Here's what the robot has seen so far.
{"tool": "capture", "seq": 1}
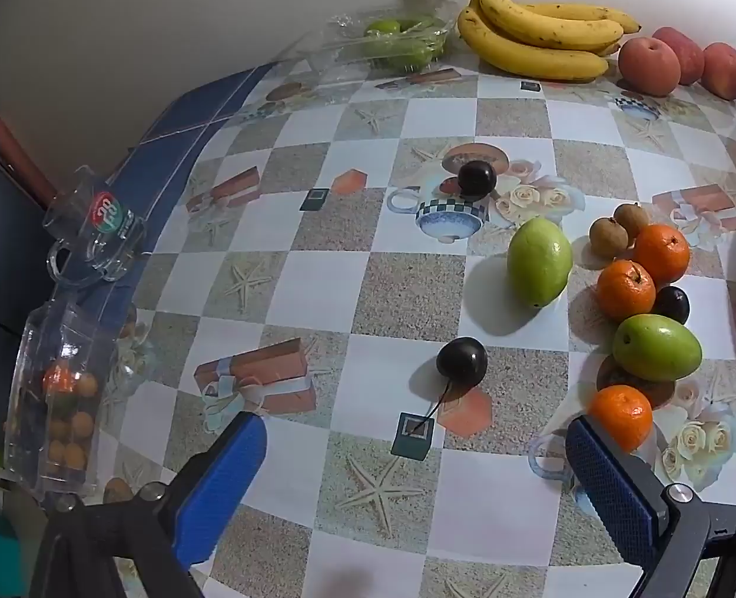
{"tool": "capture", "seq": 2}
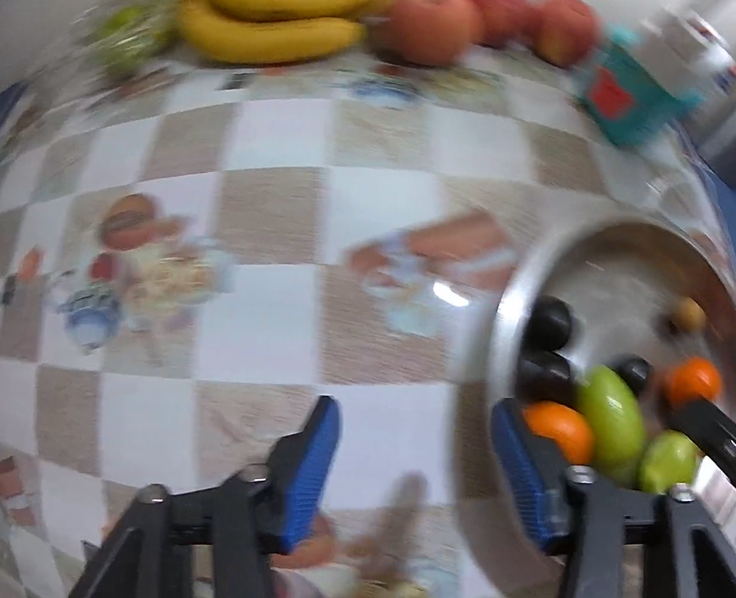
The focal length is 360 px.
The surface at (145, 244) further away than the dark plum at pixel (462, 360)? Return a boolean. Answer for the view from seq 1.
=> True
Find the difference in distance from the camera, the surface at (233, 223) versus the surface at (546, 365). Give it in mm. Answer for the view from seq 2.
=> 30 mm.
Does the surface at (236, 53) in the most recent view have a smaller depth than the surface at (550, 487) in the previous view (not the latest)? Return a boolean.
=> False
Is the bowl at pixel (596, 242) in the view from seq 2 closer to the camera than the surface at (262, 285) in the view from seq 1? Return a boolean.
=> True
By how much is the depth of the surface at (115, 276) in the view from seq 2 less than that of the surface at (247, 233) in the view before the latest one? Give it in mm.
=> 117 mm.
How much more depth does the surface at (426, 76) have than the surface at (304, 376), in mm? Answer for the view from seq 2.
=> 65 mm.
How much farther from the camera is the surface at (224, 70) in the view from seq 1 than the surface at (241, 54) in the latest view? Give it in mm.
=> 295 mm.
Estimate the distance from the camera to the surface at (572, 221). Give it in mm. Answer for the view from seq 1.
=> 218 mm.
